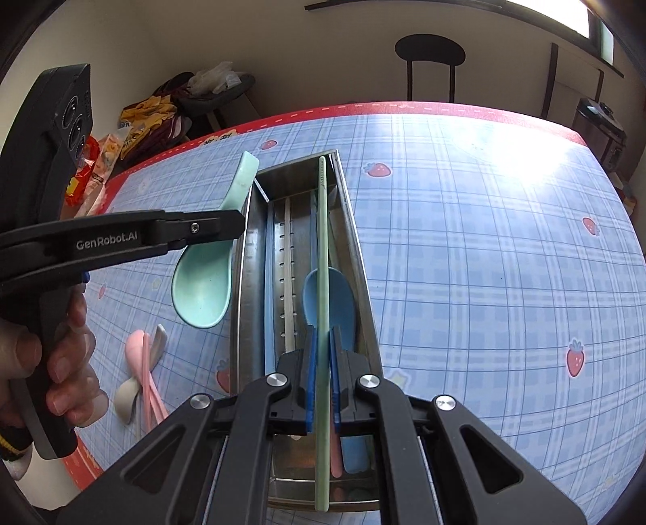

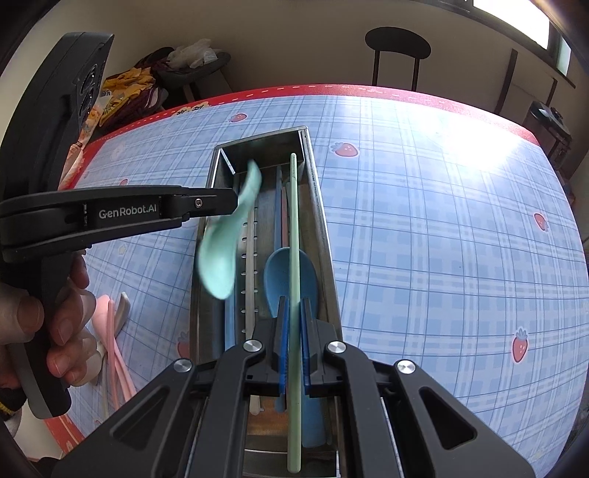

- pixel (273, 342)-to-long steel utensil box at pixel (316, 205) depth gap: 7.5 centimetres
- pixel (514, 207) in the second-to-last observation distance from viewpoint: 19.1 centimetres
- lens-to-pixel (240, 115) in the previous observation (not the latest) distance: 100.9 centimetres
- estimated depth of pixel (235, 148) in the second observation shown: 21.2 centimetres
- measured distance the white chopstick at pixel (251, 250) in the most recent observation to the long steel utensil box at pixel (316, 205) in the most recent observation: 7.4 centimetres
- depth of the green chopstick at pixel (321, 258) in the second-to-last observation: 13.5 centimetres
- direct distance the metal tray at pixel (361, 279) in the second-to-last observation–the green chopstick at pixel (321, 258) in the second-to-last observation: 3.4 centimetres
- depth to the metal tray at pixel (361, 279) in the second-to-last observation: 15.5 centimetres
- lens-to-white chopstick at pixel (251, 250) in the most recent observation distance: 19.6 centimetres
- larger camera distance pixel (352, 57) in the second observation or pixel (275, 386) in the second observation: pixel (352, 57) in the second observation
